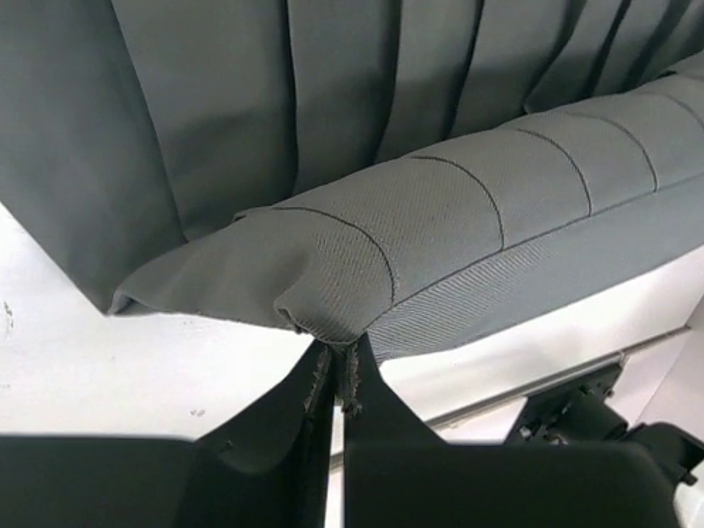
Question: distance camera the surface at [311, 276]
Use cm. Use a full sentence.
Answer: Measured from the camera, the surface at [311, 276] is 14.3 cm away.

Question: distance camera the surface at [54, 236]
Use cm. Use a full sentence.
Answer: Measured from the camera, the surface at [54, 236] is 21.8 cm away.

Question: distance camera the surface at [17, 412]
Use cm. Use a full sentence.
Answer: Measured from the camera, the surface at [17, 412] is 24.9 cm away.

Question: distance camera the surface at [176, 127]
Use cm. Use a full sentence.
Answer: Measured from the camera, the surface at [176, 127] is 22.2 cm away.

